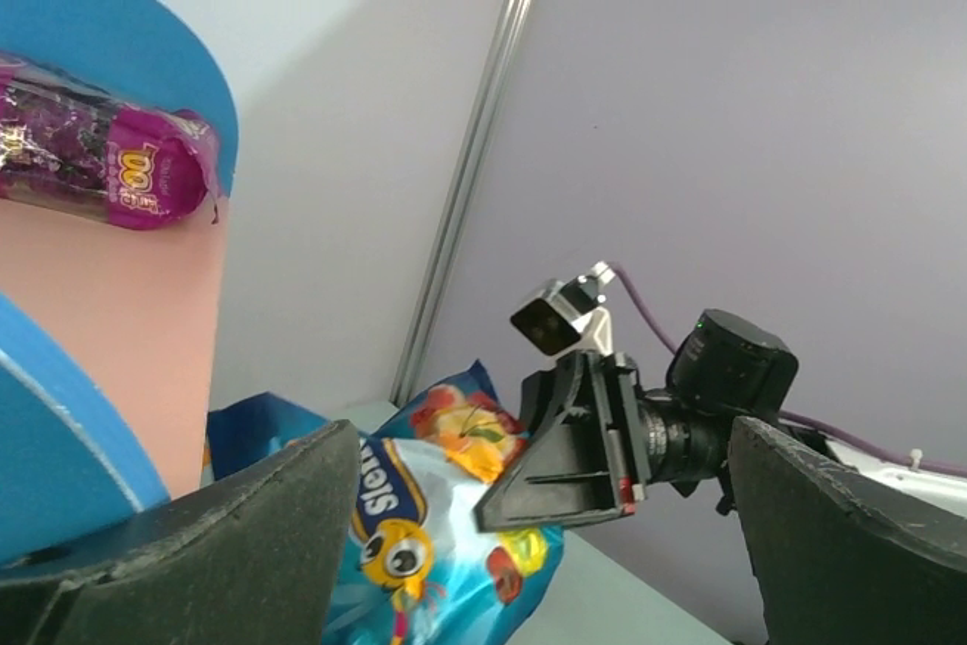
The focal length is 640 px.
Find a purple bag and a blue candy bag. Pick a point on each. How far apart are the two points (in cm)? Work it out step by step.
Purple bag: at (31, 140), depth ≈ 35.4 cm
Blue candy bag: at (439, 589), depth ≈ 28.8 cm
Offset in the image plane ≈ 33.2 cm
Depth offset = 35.4 - 28.8 = 6.6 cm
Straight-line distance = √(offset in the image plane² + depth offset²) = √(33.2² + 6.6²) = 33.8 cm
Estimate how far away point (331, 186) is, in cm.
84.0
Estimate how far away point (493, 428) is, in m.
0.363
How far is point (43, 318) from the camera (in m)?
0.275
